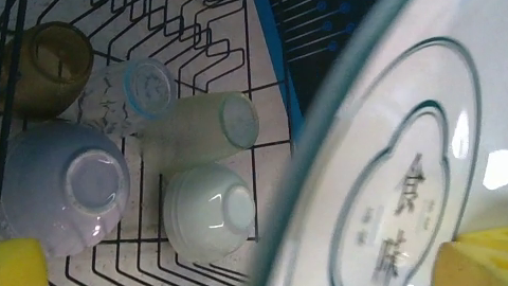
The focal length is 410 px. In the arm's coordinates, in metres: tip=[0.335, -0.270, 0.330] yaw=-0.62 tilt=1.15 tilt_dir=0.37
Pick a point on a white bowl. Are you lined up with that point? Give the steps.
White bowl: at (205, 212)
Spot straight below the gripper: left of the picture
Gap right in the picture ≈ 0.237 m
Gap up in the picture ≈ 0.062 m
Picture right, in the arm's axes = (cos(yaw), sin(yaw)) = (cos(-0.62), sin(-0.62)) = (0.814, -0.581)
Picture up, in the arm's axes = (-sin(yaw), cos(yaw)) = (0.581, 0.814)
Move = gap right · picture right + gap up · picture up = 0.237 · (0.814, -0.581) + 0.062 · (0.581, 0.814) = (0.229, -0.087) m
Goal = tip + move = (0.335, -0.270) + (0.229, -0.087) = (0.564, -0.357) m
Length of the move = √(0.229² + (-0.087)²) = 0.245 m
Lined up (within 0.02 m)? 0.245 ≥ 0.02, so no
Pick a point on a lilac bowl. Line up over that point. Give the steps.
Lilac bowl: at (64, 191)
Spot straight below the gripper: left of the picture
Gap right in the picture ≈ 0.075 m
Gap up in the picture ≈ 0.057 m
Picture right, in the arm's axes = (cos(yaw), sin(yaw)) = (cos(-0.62), sin(-0.62)) = (0.814, -0.581)
Picture up, in the arm's axes = (-sin(yaw), cos(yaw)) = (0.581, 0.814)
Move = gap right · picture right + gap up · picture up = 0.075 · (0.814, -0.581) + 0.057 · (0.581, 0.814) = (0.094, 0.003) m
Goal = tip + move = (0.335, -0.270) + (0.094, 0.003) = (0.429, -0.267) m
Length of the move = √(0.094² + 0.003²) = 0.094 m
Lined up before the move (within 0.02 m)? 0.094 ≥ 0.02, so no
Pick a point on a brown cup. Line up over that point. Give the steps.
Brown cup: at (42, 69)
Spot straight below the gripper: left of the picture
Gap right in the picture ≈ 0.037 m
Gap up in the picture ≈ 0.139 m
Picture right, in the arm's axes = (cos(yaw), sin(yaw)) = (cos(-0.62), sin(-0.62)) = (0.814, -0.581)
Picture up, in the arm's axes = (-sin(yaw), cos(yaw)) = (0.581, 0.814)
Move = gap right · picture right + gap up · picture up = 0.037 · (0.814, -0.581) + 0.139 · (0.581, 0.814) = (0.111, 0.092) m
Goal = tip + move = (0.335, -0.270) + (0.111, 0.092) = (0.446, -0.178) m
Length of the move = √(0.111² + 0.092²) = 0.144 m
Lined up before the move (within 0.02 m)? 0.144 ≥ 0.02, so no
